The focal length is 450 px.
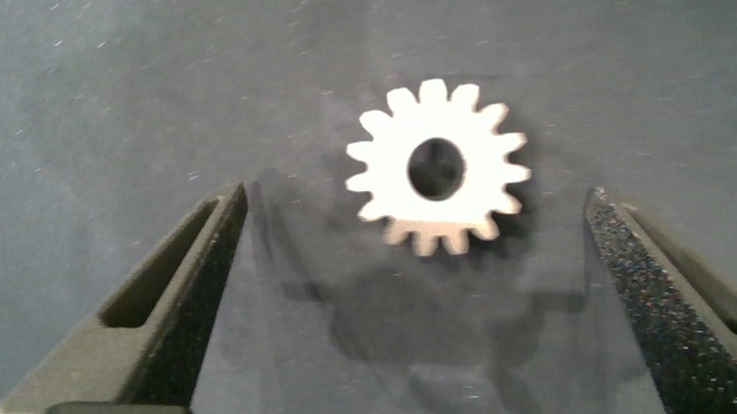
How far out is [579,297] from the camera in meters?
0.132

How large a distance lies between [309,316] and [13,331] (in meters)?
0.095

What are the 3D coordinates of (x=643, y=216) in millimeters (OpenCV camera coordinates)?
(65, 2, 104)

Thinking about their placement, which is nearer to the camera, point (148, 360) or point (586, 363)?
point (148, 360)

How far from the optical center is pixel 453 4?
126mm

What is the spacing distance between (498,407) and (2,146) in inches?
6.76

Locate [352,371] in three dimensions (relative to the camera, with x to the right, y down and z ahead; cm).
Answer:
(-0.5, 5.1, 13.9)

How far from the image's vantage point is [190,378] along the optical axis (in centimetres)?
8.9

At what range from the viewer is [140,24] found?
0.434 ft

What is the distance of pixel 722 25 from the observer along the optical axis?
0.401ft

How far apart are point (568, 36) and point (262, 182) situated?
97 mm

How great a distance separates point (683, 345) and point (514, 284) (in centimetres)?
5.4

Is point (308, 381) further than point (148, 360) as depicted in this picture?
Yes

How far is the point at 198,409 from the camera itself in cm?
14.3

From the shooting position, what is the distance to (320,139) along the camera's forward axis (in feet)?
0.434

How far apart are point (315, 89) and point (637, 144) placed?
0.310ft

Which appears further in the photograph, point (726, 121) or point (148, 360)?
point (726, 121)

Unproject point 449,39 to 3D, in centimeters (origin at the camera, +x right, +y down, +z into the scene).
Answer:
(2.3, -4.7, 12.7)

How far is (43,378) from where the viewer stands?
6.7 cm

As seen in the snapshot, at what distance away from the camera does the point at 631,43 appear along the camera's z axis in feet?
0.408

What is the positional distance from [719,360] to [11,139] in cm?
18.5
